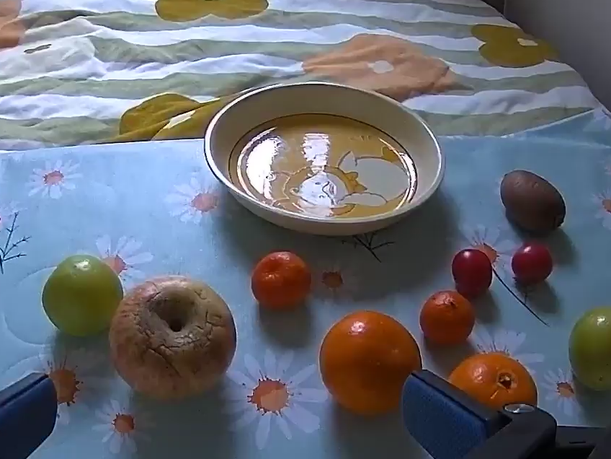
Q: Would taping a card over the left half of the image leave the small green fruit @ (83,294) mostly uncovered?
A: No
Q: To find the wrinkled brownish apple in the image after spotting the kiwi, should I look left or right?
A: Left
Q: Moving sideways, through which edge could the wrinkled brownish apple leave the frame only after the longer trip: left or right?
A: Right
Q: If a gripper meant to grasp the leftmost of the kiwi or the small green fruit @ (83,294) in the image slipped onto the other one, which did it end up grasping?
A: The kiwi
